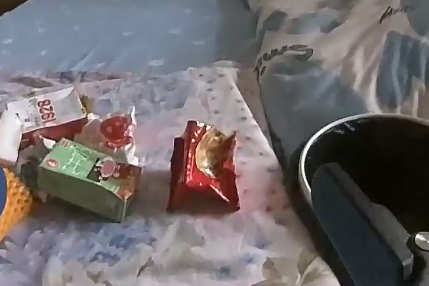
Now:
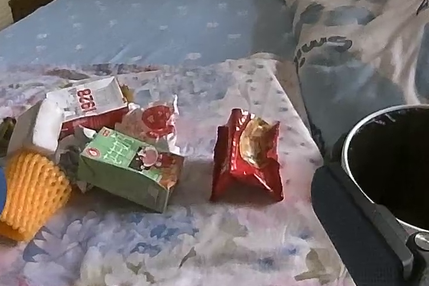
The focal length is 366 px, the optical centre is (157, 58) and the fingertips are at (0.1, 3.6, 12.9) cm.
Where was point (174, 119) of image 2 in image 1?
[132, 130]
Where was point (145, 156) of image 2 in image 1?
[103, 167]
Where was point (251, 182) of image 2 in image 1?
[207, 192]
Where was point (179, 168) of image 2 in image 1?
[137, 178]
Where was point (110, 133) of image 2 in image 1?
[69, 144]
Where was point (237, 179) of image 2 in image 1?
[193, 190]
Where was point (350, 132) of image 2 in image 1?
[308, 141]
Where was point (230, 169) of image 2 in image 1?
[186, 180]
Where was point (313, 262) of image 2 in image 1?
[270, 270]
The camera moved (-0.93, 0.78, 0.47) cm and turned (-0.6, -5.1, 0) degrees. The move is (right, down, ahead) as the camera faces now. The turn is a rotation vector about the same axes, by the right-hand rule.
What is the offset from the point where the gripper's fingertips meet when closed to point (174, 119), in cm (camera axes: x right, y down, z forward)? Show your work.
Same point in image 1: (132, 130)
Lens distortion: small
Without the rotation = (132, 130) rotated by (0.6, 5.1, 0) degrees = (165, 126)
Disparity in x = 165 - 174 = -9 px, too small to triangulate
Depth by eye ~ 36.0 cm
Right of the camera = (x - centre x) * depth / focal length = (174 - 157) * 36.0 / 366 = 1.7 cm
Down from the camera = (y - centre y) * depth / focal length = (119 - 58) * 36.0 / 366 = 6.0 cm
Offset = (right, down, depth) - fingertips = (1.7, 6.0, 36.0) - (0.1, 3.6, 12.9) = (1.6, 2.4, 23.1) cm
Is that point where the fingertips would close? no
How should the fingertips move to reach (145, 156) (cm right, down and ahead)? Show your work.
Same point in image 1: (103, 167)
Lens distortion: small
Without the rotation = (103, 167) rotated by (0.6, 5.1, 0) degrees = (136, 162)
Disparity in x = 136 - 145 = -9 px, too small to triangulate
Depth by eye ~ 32.1 cm
Right of the camera ~ -1.0 cm
Down from the camera ~ 8.8 cm
Offset = (right, down, depth) - fingertips = (-1.0, 8.8, 32.1) - (0.1, 3.6, 12.9) = (-1.1, 5.2, 19.2) cm
Is that point where the fingertips would close? no
